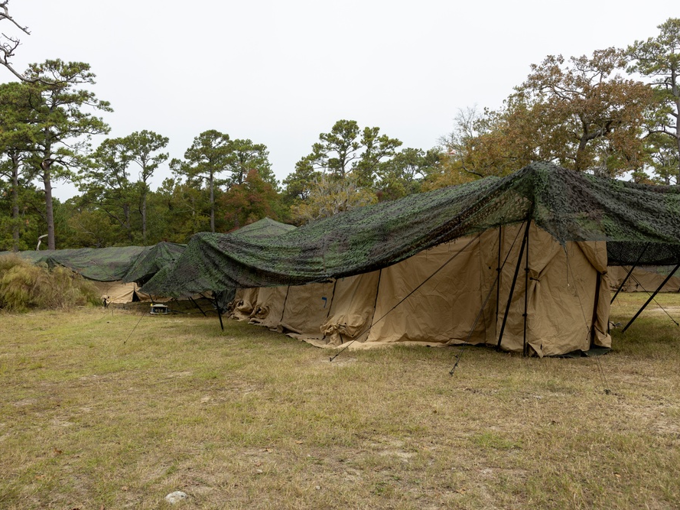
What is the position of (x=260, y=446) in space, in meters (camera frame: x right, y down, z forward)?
(-0.59, 1.43, 3.53)

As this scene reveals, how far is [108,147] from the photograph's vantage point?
33.3 m

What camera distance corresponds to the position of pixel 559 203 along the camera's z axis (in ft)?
16.4

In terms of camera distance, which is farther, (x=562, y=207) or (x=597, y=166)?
(x=597, y=166)

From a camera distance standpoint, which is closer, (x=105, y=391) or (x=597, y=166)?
(x=105, y=391)

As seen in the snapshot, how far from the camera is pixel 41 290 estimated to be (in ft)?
42.7

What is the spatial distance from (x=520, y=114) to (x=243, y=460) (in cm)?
1987

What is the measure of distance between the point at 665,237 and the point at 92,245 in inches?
1320

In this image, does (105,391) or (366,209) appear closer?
(105,391)

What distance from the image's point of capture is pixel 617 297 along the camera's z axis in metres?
15.1

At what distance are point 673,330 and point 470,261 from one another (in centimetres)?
424

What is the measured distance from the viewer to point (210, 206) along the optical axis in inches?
1308

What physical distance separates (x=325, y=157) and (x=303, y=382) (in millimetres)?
34043

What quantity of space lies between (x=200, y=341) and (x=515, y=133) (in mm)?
15777

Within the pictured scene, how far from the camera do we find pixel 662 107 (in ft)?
85.7

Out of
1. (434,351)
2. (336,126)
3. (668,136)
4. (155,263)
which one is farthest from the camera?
(336,126)

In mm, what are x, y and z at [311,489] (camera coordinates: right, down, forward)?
(-171, 1411, 2852)

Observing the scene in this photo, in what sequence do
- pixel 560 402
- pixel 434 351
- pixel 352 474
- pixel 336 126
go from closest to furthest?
pixel 352 474, pixel 560 402, pixel 434 351, pixel 336 126

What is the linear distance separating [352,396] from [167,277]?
619 centimetres

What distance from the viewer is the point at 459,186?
24.2 feet

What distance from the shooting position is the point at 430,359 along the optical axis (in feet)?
20.4

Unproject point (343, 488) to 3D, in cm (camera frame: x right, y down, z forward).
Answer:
(2, 141, 287)

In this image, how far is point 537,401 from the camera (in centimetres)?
450
